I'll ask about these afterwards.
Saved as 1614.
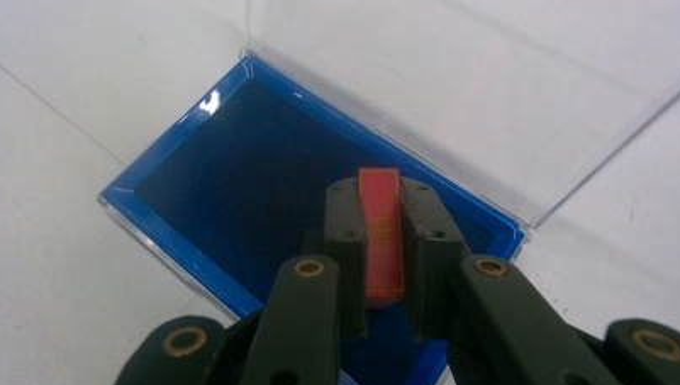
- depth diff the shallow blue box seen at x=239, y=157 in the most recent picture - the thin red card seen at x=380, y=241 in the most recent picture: 5 centimeters
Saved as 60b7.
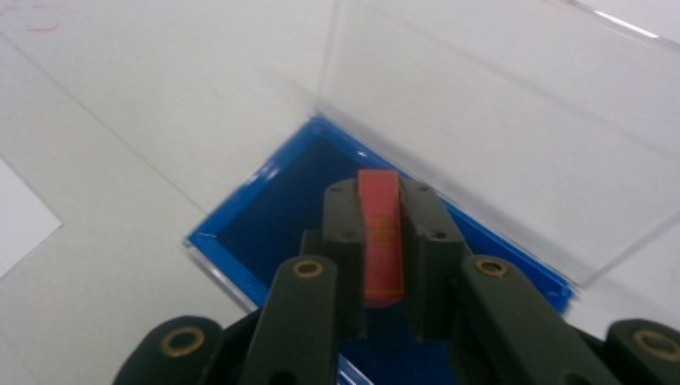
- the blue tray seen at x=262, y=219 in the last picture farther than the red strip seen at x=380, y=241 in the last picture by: 6 centimeters
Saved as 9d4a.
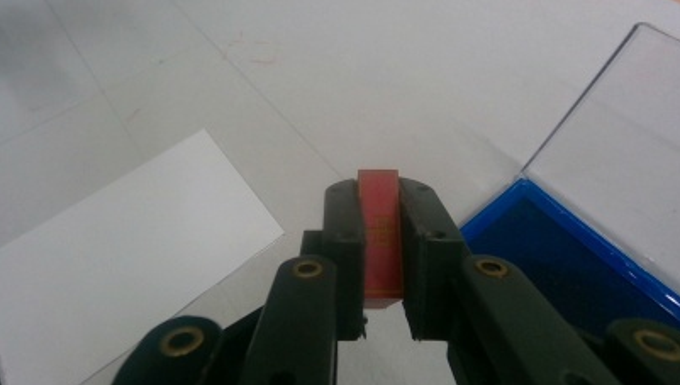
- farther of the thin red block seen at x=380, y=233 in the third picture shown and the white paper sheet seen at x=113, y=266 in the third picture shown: the white paper sheet
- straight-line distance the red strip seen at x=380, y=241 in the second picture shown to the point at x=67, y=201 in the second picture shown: 17 centimeters
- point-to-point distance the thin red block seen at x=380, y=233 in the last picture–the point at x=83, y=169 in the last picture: 24 centimeters
